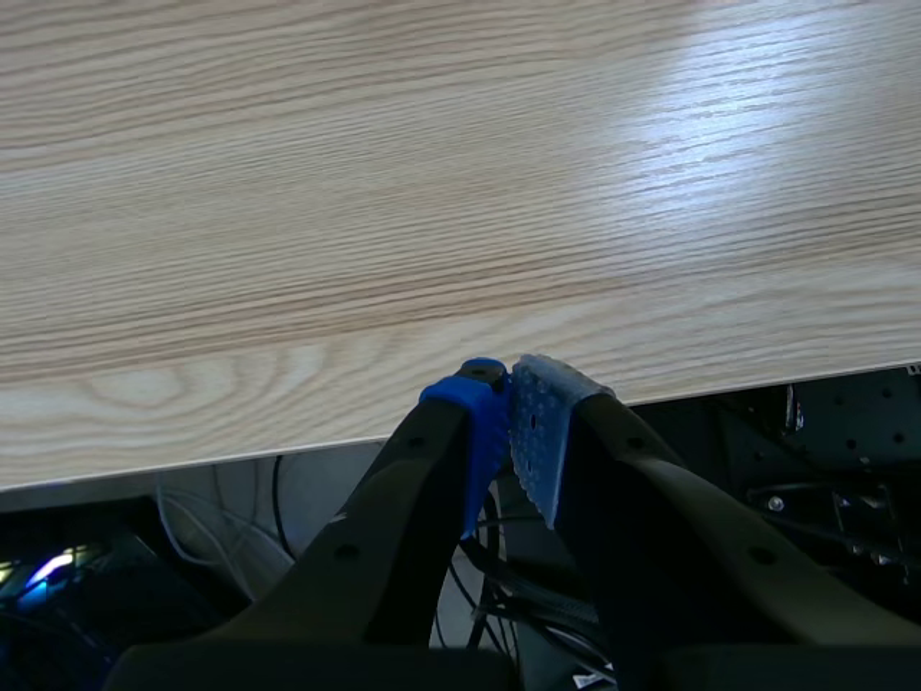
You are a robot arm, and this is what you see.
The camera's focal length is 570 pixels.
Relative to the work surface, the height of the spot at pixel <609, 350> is 0.0 cm.
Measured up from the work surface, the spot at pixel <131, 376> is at 0.0 cm.
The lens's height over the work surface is 18.2 cm.
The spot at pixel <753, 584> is 11.6 cm above the work surface.
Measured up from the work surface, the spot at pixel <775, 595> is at 11.7 cm.
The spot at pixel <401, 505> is 10.6 cm above the work surface.
